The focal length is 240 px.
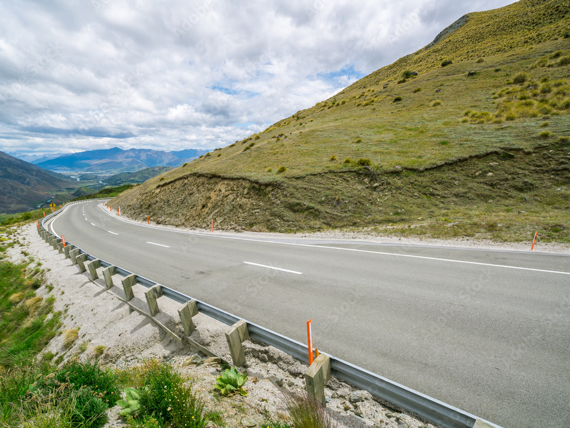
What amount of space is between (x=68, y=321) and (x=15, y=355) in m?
1.29

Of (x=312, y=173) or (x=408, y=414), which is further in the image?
(x=312, y=173)

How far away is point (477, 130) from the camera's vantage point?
22.7 metres

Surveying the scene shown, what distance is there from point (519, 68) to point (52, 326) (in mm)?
52390

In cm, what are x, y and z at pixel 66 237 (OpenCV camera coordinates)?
(-1869, 200, 1956)

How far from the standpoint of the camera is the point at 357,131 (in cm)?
2976

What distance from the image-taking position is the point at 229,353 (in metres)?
4.94

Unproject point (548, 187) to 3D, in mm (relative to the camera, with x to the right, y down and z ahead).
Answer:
(16657, -1723, 15906)

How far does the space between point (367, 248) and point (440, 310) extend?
5.47 m

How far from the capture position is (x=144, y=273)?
9.76 meters

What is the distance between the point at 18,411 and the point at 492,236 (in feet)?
50.0

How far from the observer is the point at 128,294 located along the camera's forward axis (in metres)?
6.77

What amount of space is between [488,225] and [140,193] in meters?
39.8

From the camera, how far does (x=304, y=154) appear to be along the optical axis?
25257 mm

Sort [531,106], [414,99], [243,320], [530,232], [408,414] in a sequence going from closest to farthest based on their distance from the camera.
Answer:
[408,414] < [243,320] < [530,232] < [531,106] < [414,99]

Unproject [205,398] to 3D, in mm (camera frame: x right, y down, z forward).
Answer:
(-1167, 2665, 3418)

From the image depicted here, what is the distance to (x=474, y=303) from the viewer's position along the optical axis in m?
5.97

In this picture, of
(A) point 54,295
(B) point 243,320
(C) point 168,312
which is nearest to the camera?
(B) point 243,320

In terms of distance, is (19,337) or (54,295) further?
(54,295)

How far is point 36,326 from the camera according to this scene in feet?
24.8

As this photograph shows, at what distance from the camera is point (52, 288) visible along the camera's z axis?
9.28m

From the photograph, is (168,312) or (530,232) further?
(530,232)

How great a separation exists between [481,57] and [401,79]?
12142mm
